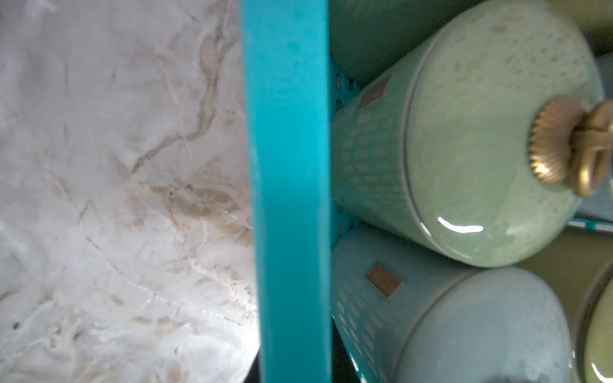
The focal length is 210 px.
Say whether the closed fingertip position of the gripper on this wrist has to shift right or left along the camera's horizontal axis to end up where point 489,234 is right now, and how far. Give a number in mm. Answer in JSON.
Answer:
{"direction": "right", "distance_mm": 57}

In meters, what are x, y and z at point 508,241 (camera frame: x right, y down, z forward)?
(0.065, 0.013, 0.068)

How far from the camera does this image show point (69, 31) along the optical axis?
0.107 meters

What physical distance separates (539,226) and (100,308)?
0.207 meters

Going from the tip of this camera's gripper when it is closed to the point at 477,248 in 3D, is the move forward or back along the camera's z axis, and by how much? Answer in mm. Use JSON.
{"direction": "back", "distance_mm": 28}

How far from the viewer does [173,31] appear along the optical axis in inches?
4.62

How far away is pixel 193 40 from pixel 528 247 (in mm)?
174

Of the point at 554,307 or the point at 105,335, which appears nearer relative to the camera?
the point at 554,307

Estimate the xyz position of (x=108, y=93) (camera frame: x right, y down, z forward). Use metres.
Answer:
(-0.103, -0.053, 0.114)

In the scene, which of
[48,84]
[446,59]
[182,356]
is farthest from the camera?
[182,356]

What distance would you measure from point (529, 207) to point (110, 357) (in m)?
0.214

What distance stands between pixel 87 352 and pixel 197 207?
0.332 ft

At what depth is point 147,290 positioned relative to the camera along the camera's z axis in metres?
0.129

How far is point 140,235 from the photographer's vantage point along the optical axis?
125mm

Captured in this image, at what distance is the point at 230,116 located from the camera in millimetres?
129

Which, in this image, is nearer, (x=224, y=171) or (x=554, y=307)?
(x=554, y=307)

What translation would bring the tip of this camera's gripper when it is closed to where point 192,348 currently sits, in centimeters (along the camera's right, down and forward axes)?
(-7.2, 4.1, 4.4)

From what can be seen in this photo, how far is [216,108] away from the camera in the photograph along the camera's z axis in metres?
0.127

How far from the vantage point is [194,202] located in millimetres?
130

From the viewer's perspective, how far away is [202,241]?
0.438 ft

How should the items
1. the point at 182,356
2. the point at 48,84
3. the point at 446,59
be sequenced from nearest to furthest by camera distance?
the point at 446,59 < the point at 48,84 < the point at 182,356

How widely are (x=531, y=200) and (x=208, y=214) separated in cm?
14.5

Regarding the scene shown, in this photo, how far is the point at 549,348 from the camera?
7.0cm

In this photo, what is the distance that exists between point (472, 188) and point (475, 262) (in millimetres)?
25

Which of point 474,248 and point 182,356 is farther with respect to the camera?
point 182,356

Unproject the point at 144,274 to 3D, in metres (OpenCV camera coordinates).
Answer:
(-0.094, 0.042, 0.128)

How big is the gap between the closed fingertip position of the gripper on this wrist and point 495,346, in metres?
0.067
